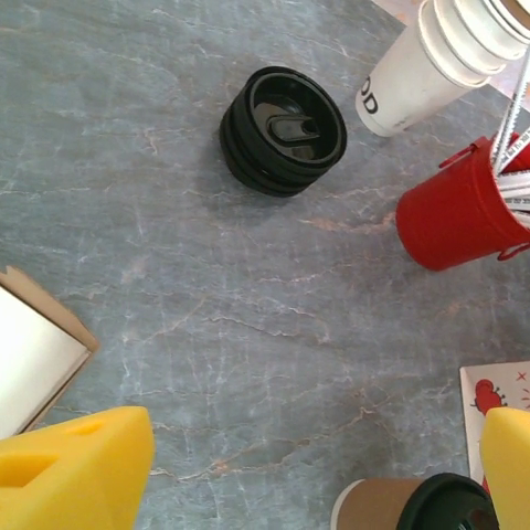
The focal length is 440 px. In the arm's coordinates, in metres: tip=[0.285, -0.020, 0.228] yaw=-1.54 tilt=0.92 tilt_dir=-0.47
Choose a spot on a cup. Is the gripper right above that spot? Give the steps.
Cup: at (415, 508)
Going straight down, the gripper lands at: (133, 416)
Offset right in the image ≈ 0.142 m
Offset up in the image ≈ -0.051 m
Image right, in the arm's axes = (cos(yaw), sin(yaw)) = (cos(-1.54), sin(-1.54)) = (0.031, -1.000)
Image up, in the arm's axes = (-sin(yaw), cos(yaw)) = (1.000, 0.031)
Move = offset right × image right + offset up × image up = 0.142 × (0.031, -1.000) + (-0.051) × (1.000, 0.031) = (-0.047, -0.144) m
Goal = tip + move = (0.285, -0.020) + (-0.047, -0.144) = (0.238, -0.164) m
Length of the move = √((-0.047)² + (-0.144)²) = 0.151 m
Lined up (within 0.02 m)? 0.151 ≥ 0.02, so no
